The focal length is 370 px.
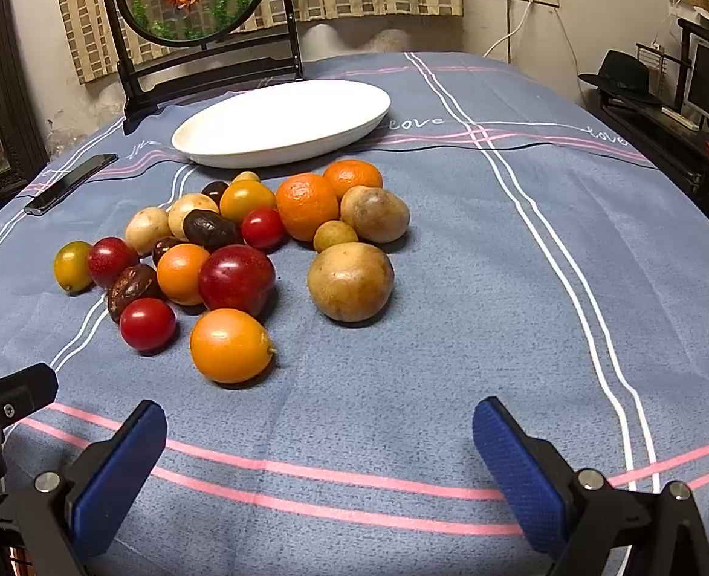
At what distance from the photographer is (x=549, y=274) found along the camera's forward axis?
20.6cm

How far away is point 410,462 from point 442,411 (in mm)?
28

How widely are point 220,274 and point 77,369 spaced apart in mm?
109

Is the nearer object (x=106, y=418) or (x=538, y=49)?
(x=106, y=418)

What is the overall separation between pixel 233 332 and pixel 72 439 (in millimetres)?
98

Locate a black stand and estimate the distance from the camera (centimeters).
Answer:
(199, 22), 51.4 centimeters

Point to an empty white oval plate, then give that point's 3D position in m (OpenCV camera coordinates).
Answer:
(283, 121), at (-0.086, -0.210, 0.431)

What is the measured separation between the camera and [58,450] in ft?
0.397

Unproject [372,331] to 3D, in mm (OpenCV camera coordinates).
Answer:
(9, 22, 189)

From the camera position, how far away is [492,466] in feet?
0.312

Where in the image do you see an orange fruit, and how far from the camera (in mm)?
(232, 346), 157 mm

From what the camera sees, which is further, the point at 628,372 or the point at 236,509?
the point at 628,372

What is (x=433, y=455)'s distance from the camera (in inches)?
5.12

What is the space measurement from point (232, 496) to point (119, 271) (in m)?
0.175

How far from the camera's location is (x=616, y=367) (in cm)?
15.2

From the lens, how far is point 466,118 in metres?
0.393

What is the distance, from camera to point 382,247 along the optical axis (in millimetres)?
240

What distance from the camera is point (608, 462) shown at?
11.7cm

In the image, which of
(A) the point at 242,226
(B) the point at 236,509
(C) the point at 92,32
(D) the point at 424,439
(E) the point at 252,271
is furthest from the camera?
(C) the point at 92,32

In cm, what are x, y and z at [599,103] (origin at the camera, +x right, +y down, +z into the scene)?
(89.0, -65.6, 99.6)
